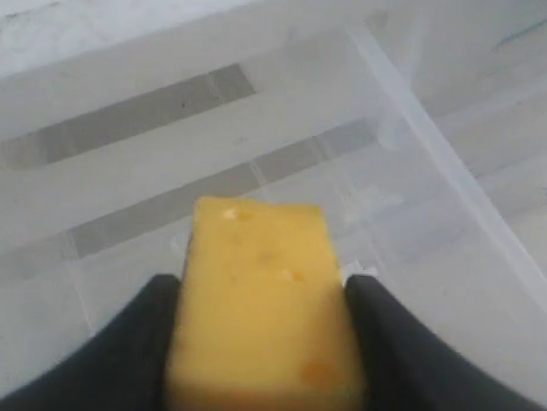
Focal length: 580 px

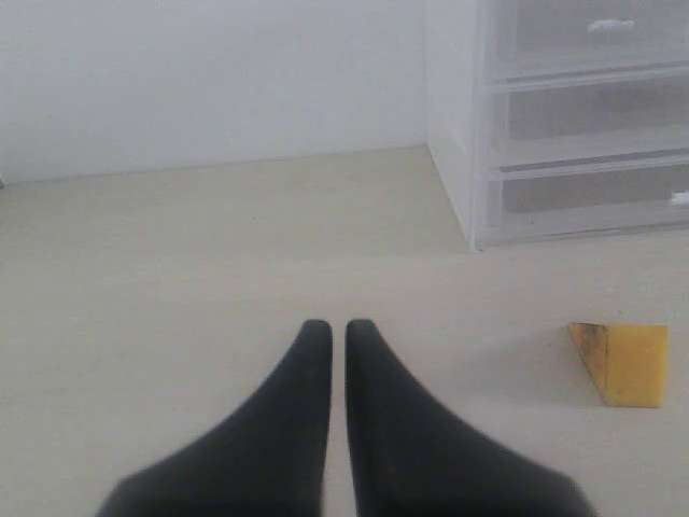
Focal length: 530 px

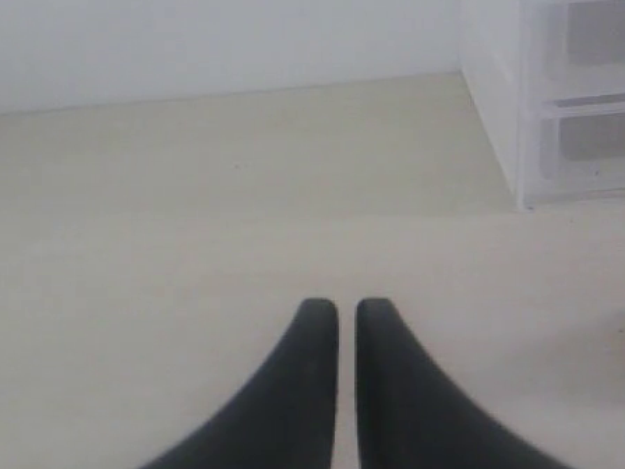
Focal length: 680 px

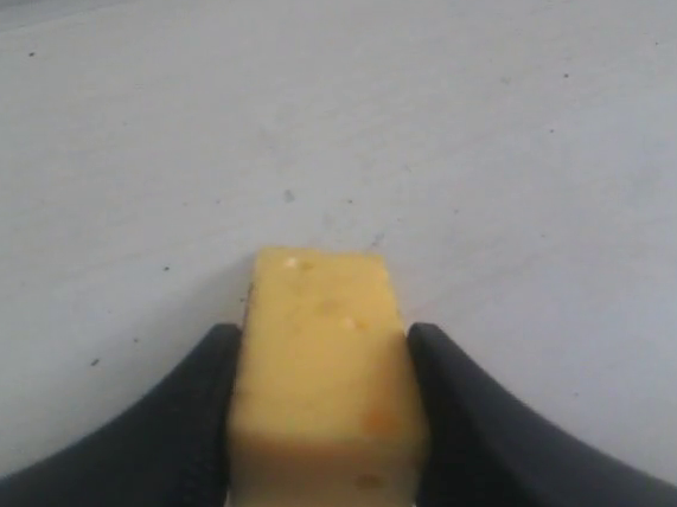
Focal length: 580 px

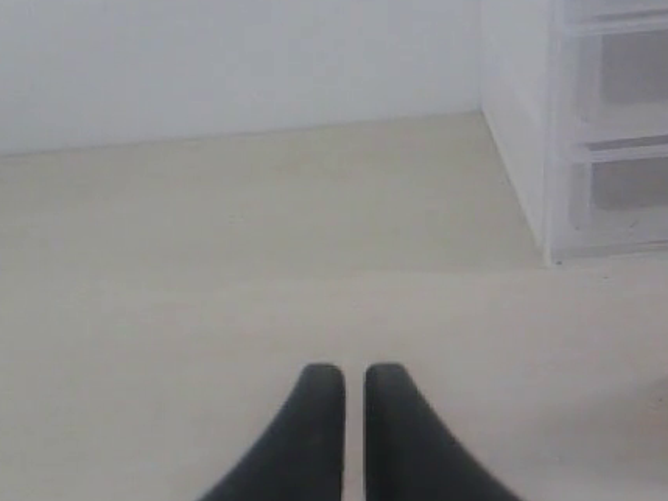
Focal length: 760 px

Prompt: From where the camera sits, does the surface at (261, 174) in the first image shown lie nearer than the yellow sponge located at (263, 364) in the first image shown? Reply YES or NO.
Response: NO

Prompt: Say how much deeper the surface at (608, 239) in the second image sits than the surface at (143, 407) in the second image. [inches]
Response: 4.4 inches

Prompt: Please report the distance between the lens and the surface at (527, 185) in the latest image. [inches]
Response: 19.8 inches

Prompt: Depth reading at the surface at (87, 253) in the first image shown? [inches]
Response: 8.1 inches

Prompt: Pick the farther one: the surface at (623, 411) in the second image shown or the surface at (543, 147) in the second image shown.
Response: The surface at (543, 147) in the second image shown

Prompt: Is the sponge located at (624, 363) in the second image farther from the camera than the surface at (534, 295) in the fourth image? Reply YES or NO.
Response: YES

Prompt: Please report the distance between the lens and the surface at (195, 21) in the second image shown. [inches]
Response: 23.7 inches

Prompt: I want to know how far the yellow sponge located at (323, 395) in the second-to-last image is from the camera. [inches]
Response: 3.7 inches

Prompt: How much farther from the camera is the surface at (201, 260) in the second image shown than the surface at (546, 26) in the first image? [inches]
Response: 11.1 inches

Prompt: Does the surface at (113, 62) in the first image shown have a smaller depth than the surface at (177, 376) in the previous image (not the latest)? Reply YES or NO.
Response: NO

